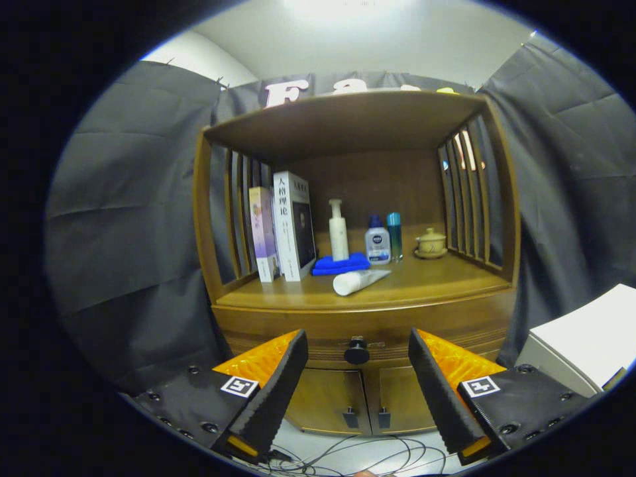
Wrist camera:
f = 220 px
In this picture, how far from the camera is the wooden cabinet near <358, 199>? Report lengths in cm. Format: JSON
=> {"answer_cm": 61.4}
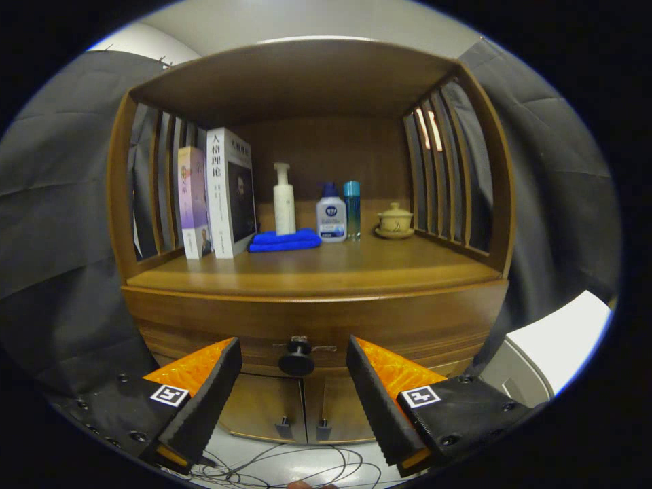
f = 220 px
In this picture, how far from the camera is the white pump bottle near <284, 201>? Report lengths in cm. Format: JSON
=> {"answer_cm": 43.6}
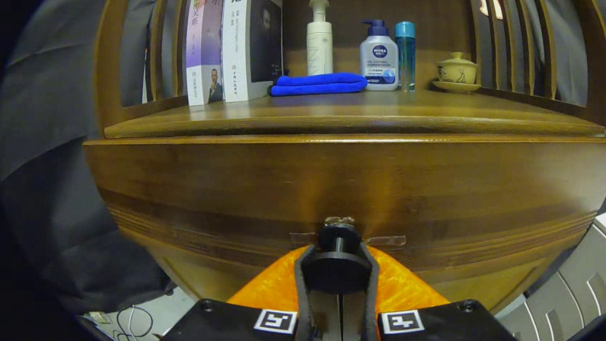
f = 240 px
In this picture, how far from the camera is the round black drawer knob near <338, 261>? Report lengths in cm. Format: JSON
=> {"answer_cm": 11.1}
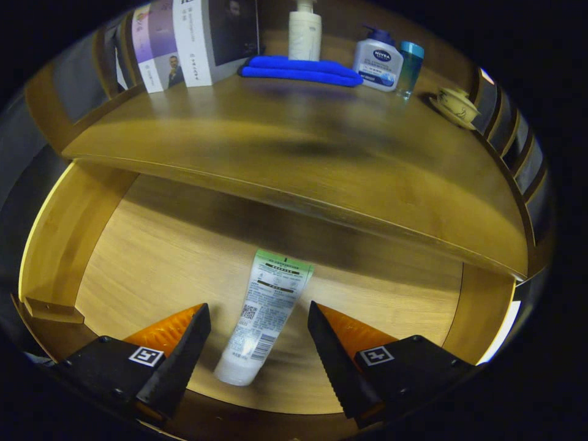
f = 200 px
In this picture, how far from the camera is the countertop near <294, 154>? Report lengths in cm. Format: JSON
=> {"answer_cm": 9.3}
